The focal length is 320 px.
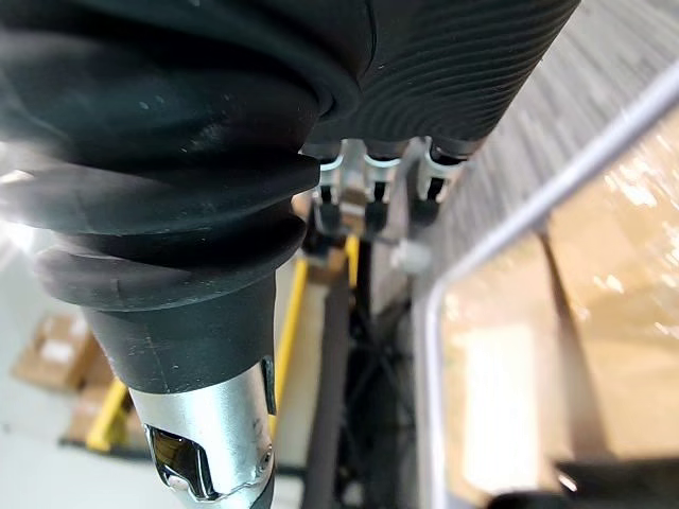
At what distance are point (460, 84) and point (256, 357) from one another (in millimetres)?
81

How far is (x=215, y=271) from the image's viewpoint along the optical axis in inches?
2.21

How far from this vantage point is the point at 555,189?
0.246 m

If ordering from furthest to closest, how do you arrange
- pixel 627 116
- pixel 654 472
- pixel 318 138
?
pixel 627 116
pixel 654 472
pixel 318 138

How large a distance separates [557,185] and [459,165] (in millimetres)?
163

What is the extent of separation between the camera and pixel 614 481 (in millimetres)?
156

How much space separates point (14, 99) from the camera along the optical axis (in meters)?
0.041

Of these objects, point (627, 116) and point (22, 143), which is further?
point (627, 116)

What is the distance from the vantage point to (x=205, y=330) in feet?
0.207

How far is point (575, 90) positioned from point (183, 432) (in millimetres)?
1230

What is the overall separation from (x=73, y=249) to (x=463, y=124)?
9.9 cm

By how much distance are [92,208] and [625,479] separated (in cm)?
23.4

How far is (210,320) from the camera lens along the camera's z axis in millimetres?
63

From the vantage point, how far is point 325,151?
12.4 cm

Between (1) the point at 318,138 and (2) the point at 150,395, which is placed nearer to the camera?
(2) the point at 150,395

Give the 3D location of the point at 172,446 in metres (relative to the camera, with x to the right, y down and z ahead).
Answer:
(-0.035, 0.040, 0.071)

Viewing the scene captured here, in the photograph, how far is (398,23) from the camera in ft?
0.199

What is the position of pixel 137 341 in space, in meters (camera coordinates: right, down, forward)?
(-0.037, 0.014, 0.061)

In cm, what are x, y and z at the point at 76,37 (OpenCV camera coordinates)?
(-3.2, -2.9, 3.9)

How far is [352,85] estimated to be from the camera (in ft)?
0.210

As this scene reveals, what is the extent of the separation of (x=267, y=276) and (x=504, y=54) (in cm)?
7.0

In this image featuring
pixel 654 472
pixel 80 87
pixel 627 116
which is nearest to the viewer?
pixel 80 87

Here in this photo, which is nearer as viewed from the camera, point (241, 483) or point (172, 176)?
point (172, 176)
